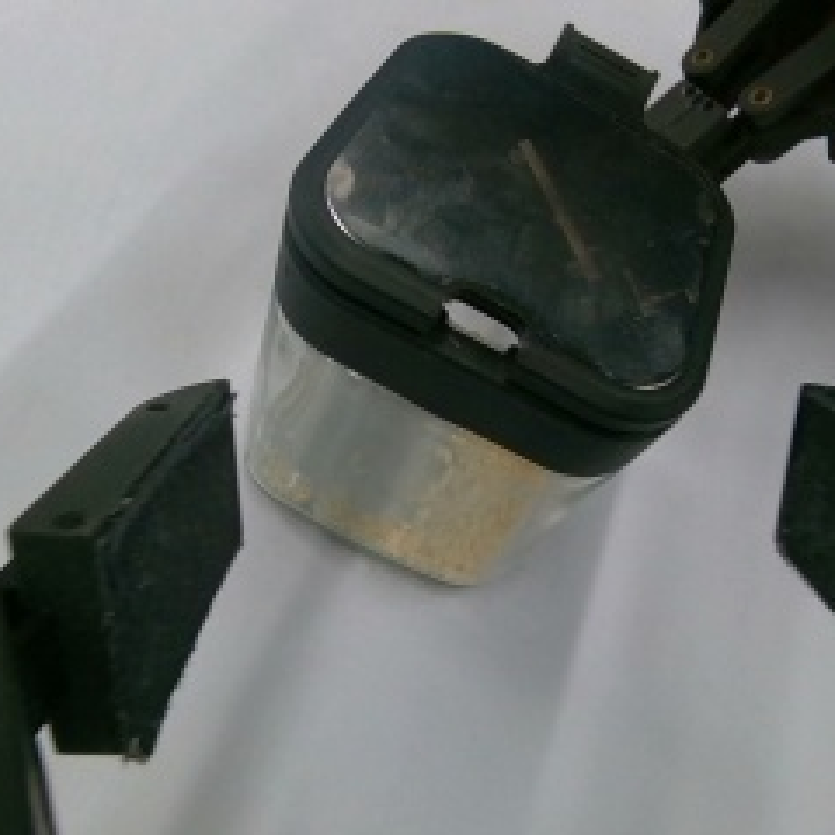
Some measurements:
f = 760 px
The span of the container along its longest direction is 113 millimeters.
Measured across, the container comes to 73 millimeters.
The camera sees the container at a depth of 127 millimeters.
